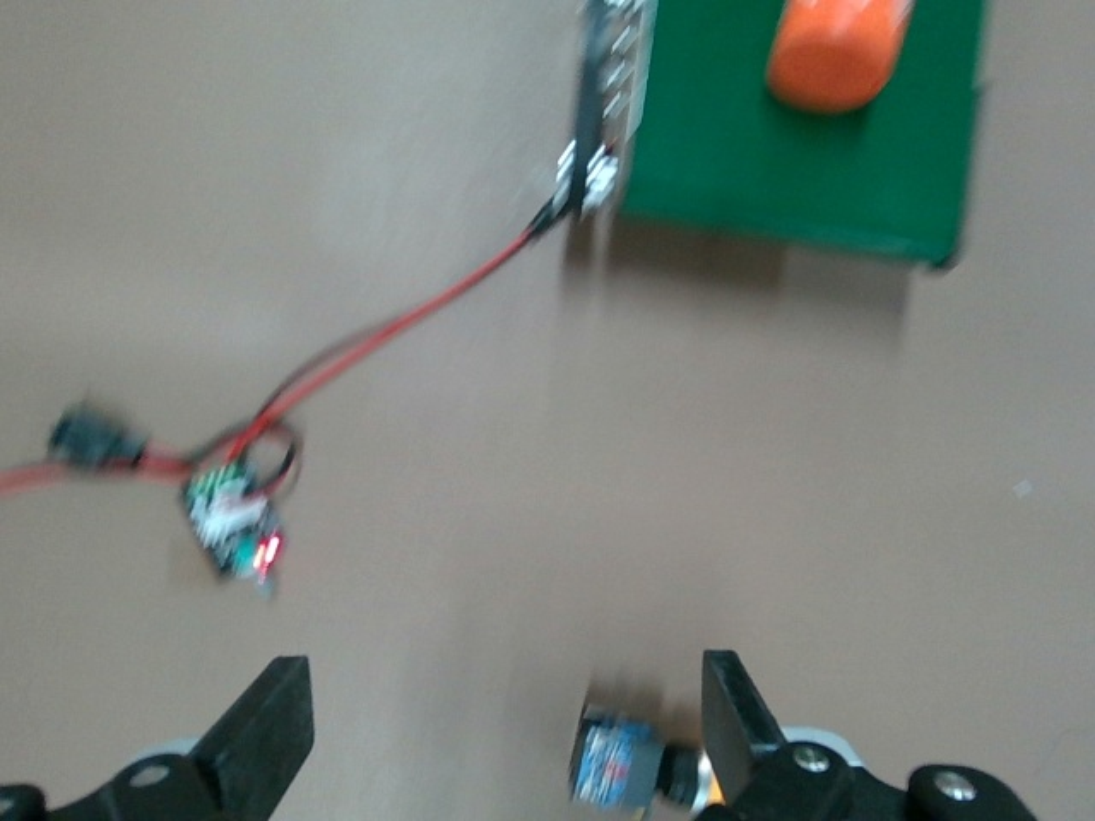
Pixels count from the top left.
**Question:** Compute the real length of the small circuit board located at 233,520. In centimeters, please. Roughly is fine. Answer in a sentence.
**Answer:** The estimate for the length of the small circuit board located at 233,520 is 7 cm.

**Question:** What depth does the camera see the small circuit board located at 233,520 at? In centimeters, please. Roughly is fine. Answer in a sentence.
**Answer:** Measured from the camera, the small circuit board located at 233,520 is 32 cm away.

